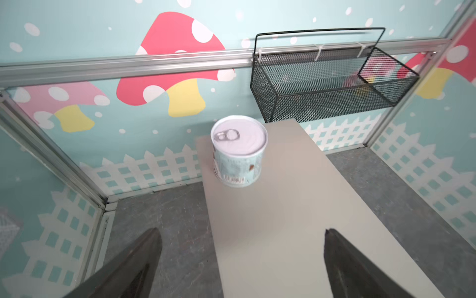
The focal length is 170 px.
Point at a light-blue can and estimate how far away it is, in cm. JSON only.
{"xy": [238, 133], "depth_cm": 22.1}
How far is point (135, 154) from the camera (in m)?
0.531
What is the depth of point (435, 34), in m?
0.549
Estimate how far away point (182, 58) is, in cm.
36.8
